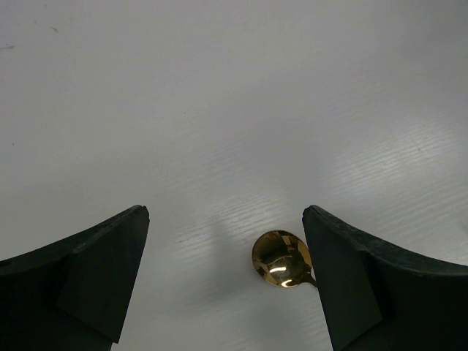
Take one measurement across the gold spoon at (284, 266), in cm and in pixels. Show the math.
Real size ≈ 3.9 cm
Edges: (284, 231), (284, 287)
Apparent size = 287 - 231 = 56 px
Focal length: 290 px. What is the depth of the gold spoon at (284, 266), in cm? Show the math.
Distance from the camera = focal length · real size / apparent size = 290 · 3.9 / 56 = 20.2 cm
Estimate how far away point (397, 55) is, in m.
0.24
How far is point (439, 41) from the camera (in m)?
0.23
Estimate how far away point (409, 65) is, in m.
0.23
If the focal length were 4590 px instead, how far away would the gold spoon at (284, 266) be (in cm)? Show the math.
Distance from the camera = focal length · real size / apparent size = 4590 · 3.9 / 56 = 319.7 cm
